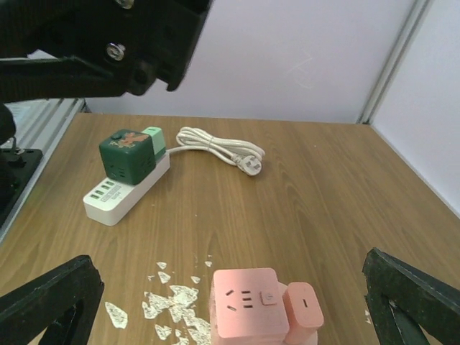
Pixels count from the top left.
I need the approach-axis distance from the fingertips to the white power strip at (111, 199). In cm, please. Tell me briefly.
About 25.7 centimetres along the axis.
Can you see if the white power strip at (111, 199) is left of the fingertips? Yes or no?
Yes
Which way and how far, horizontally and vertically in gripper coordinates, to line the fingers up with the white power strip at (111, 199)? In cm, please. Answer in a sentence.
It's 16.5 centimetres to the left and 12.9 centimetres down.
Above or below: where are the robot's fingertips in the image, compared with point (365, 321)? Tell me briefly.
The robot's fingertips appear above point (365, 321) in the image.
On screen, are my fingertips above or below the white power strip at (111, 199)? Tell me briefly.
The fingertips appear below the white power strip at (111, 199) in the photo.
